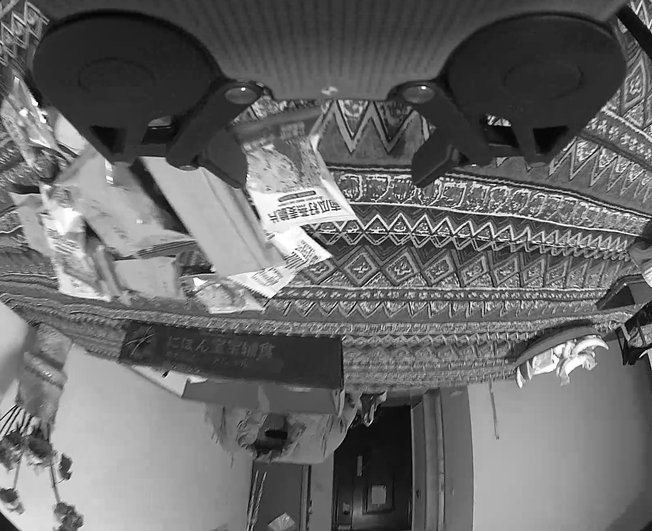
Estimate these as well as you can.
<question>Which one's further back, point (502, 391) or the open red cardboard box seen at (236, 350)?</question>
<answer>point (502, 391)</answer>
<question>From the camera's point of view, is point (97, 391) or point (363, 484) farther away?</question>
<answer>point (363, 484)</answer>
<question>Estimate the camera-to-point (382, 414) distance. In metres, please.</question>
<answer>4.3</answer>
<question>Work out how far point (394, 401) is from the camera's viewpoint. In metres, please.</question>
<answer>4.0</answer>
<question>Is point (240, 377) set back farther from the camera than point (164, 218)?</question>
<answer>yes</answer>
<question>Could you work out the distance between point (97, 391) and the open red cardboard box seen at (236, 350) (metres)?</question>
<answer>0.9</answer>
